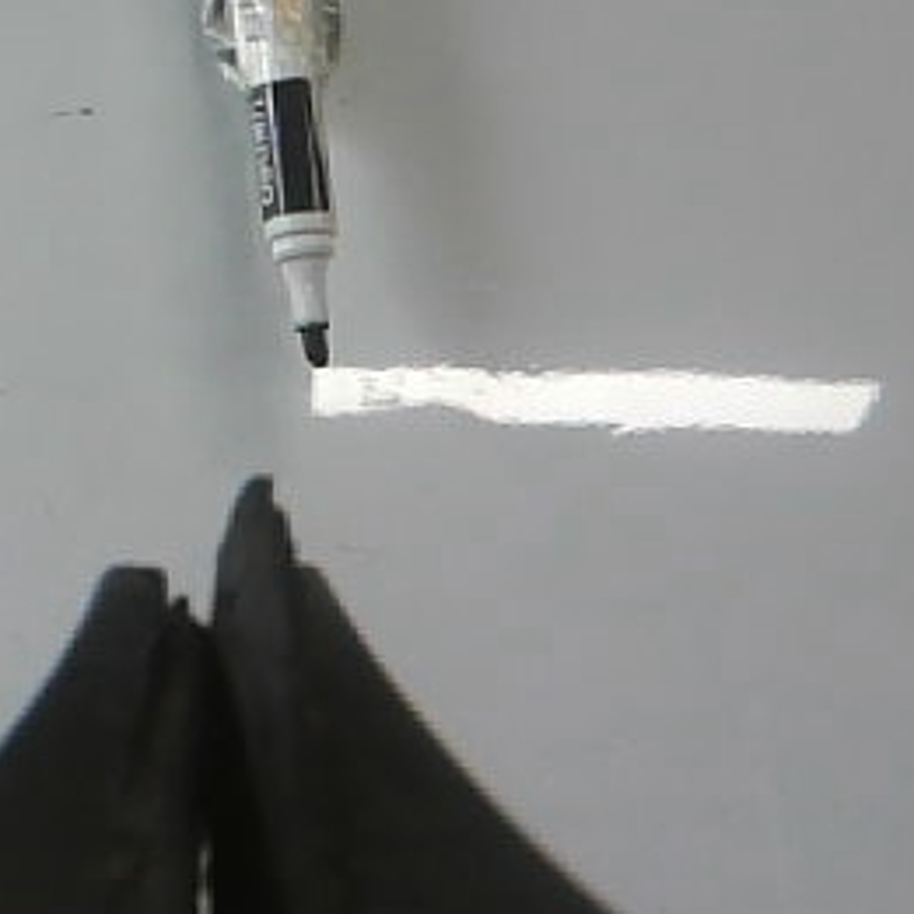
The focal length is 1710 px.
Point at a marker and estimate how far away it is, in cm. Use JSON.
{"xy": [274, 8], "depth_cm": 34.2}
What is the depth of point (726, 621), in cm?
35.1
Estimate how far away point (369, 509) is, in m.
0.353
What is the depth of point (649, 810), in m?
0.345
